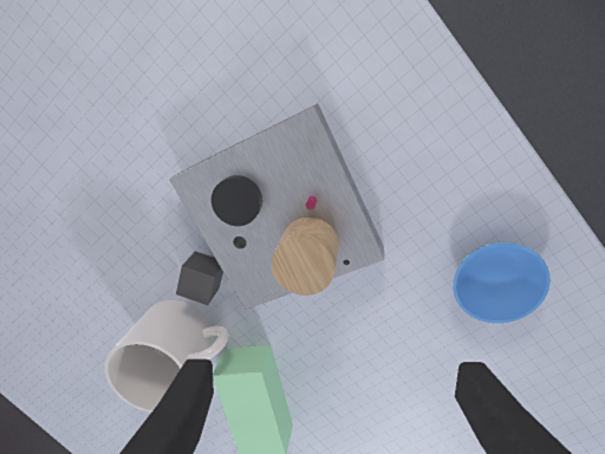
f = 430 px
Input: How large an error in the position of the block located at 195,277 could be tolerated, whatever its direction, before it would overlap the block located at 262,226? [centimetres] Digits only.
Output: 0.7
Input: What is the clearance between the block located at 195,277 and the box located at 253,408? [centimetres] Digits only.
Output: 7.6
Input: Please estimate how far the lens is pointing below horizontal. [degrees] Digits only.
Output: 67
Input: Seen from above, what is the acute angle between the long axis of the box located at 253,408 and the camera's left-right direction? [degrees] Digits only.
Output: 78
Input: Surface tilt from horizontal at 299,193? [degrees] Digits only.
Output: 0
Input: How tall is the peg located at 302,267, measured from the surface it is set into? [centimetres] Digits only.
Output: 4.7
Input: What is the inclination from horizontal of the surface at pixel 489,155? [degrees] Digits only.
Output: 0
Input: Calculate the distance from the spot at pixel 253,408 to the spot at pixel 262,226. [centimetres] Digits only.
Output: 20.2
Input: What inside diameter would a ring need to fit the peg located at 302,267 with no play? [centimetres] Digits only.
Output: 5.2
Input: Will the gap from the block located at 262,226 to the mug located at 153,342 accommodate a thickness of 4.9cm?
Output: No
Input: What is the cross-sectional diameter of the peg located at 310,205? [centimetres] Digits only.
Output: 0.8
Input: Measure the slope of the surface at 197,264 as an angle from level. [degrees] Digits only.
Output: 89
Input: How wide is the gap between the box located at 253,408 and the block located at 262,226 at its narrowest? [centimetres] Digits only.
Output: 6.3
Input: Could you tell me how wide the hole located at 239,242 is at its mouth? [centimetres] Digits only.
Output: 1.3
